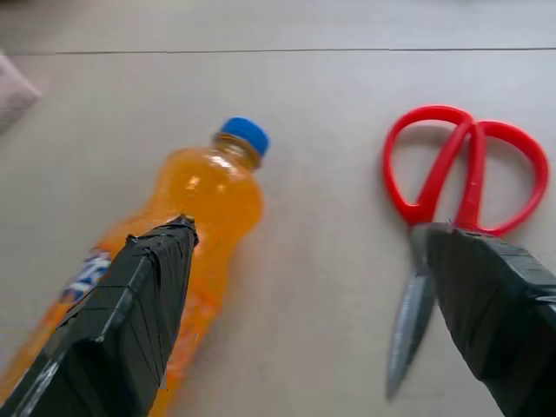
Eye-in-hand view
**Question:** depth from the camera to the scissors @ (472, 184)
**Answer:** 17.9 cm

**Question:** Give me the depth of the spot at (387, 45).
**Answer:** 25.2 cm

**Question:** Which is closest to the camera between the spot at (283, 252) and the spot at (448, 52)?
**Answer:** the spot at (283, 252)

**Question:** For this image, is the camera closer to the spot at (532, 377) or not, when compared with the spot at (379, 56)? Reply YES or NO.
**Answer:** YES

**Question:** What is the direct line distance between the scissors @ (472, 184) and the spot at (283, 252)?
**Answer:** 10.5 cm

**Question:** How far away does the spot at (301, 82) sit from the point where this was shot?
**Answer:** 24.2 cm

